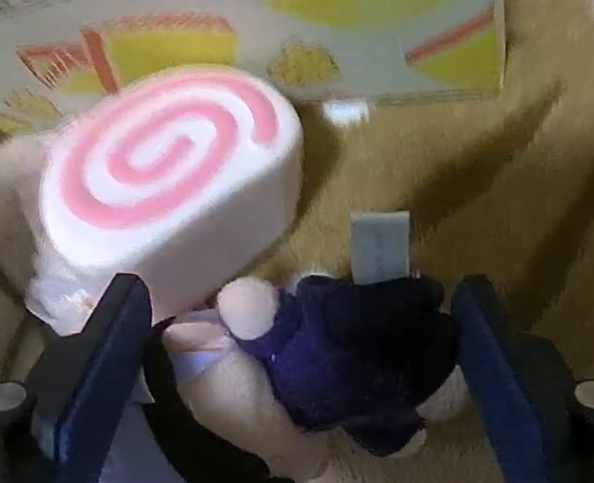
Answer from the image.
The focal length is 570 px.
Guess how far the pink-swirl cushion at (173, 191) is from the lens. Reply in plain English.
It's roughly 147mm from the lens.
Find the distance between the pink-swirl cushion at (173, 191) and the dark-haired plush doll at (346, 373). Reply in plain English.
Just about 72mm.
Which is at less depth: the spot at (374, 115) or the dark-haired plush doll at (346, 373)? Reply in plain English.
The dark-haired plush doll at (346, 373) is in front.
